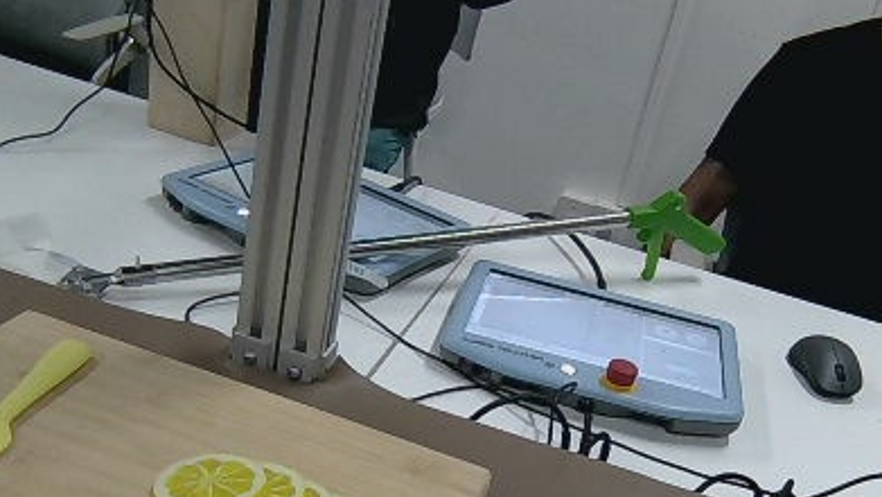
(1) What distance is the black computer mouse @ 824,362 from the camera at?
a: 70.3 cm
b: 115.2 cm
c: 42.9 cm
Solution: b: 115.2 cm
